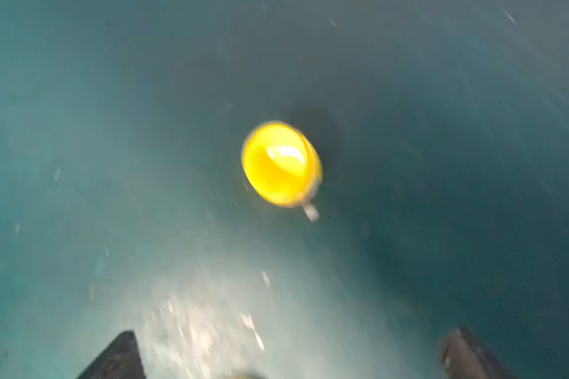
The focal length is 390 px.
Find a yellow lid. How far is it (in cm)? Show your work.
Position in the image: (281, 165)
Endpoints: (250, 183), (312, 146)
Apparent span = √((312 − 250)² + (183 − 146)²) = 72 px
Physical span ≈ 3.2 cm
Depth = focal length × physical span ÷ apparent span = 390 × 3.2 ÷ 72 = 17.3 cm
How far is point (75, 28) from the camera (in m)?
0.27
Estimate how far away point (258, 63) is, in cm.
22.7
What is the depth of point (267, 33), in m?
0.23
